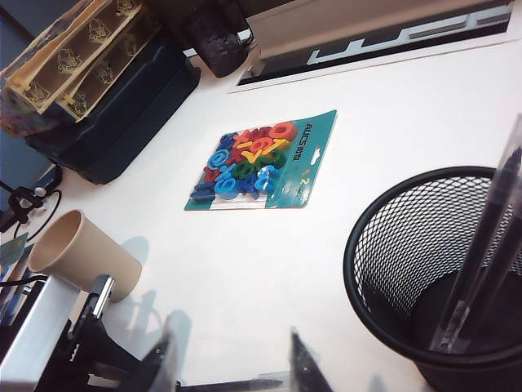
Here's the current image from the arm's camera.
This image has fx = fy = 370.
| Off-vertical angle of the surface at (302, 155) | 89° |
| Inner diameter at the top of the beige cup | 70 mm |
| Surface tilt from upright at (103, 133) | 1° |
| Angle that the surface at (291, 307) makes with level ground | 0° |
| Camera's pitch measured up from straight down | 52° |
